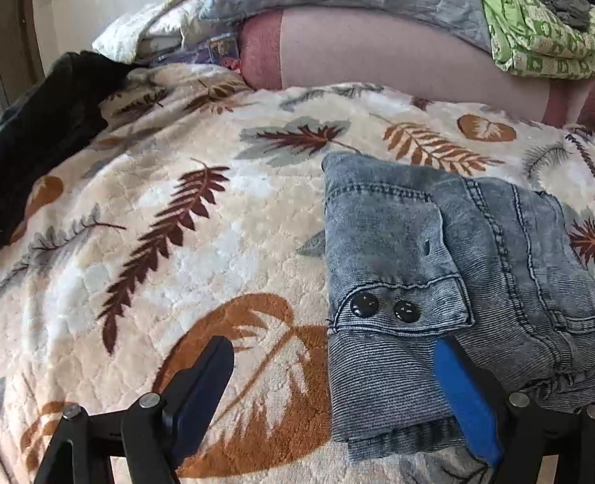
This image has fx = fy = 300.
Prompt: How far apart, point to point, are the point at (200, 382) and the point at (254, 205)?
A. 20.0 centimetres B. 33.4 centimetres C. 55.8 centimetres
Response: A

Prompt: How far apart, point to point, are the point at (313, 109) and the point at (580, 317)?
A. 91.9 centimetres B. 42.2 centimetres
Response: B

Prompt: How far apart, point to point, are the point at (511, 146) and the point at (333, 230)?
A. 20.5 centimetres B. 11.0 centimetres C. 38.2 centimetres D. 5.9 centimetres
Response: C

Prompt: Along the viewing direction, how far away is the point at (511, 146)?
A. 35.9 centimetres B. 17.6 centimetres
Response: A

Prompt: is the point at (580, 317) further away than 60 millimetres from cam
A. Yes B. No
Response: A

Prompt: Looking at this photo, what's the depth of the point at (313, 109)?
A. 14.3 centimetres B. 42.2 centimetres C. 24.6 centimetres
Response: B

